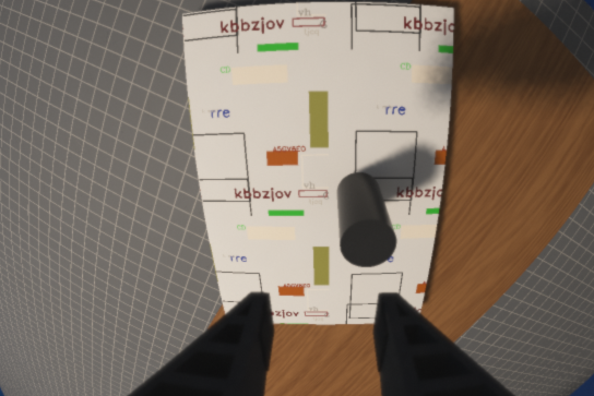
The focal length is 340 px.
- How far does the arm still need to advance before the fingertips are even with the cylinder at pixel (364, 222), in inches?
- Approximately 2.8 inches.
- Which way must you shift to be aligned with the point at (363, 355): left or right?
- Right, judging by the image.
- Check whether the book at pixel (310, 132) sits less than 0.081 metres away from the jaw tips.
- No.
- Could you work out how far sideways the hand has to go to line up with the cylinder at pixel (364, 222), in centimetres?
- I'd say 1.9 centimetres right.
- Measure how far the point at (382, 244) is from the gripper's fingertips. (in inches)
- Approximately 3.2 inches.
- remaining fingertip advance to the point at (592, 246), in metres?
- Roughly 0.149 metres.
